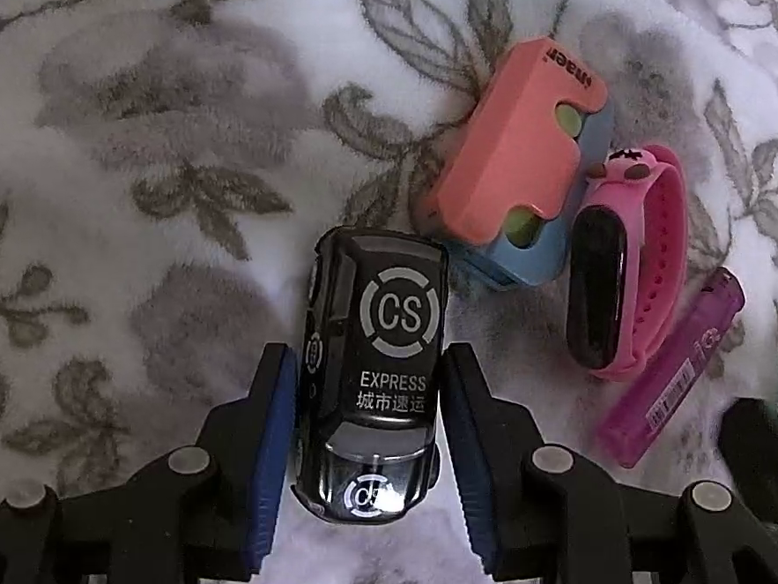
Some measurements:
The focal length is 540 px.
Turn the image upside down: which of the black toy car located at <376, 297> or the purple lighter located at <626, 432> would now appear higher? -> the purple lighter
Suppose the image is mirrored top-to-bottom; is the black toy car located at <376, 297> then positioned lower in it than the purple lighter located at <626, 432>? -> yes
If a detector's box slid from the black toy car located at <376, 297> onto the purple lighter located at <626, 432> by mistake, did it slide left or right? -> right
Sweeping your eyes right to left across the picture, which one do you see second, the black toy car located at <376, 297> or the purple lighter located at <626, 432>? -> the black toy car
